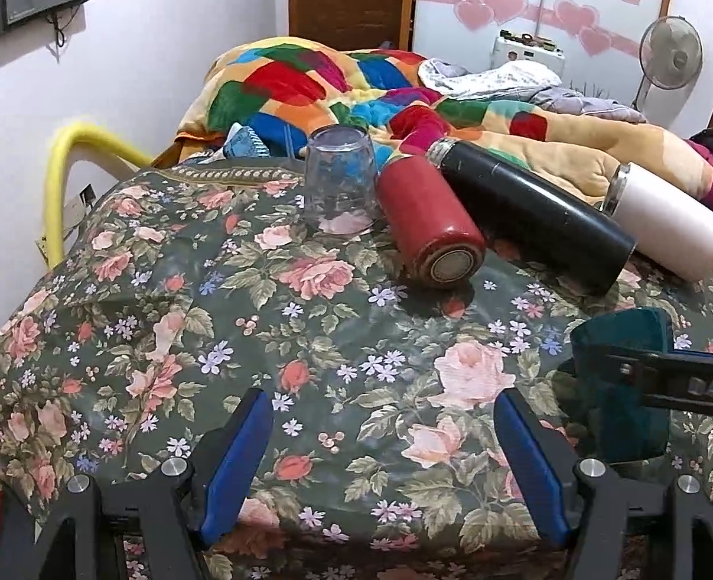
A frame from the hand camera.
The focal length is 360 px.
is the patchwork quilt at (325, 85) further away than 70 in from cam no
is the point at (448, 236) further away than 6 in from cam yes
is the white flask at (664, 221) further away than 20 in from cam no
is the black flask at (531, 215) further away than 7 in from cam yes
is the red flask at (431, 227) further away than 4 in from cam yes
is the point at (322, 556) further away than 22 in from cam no
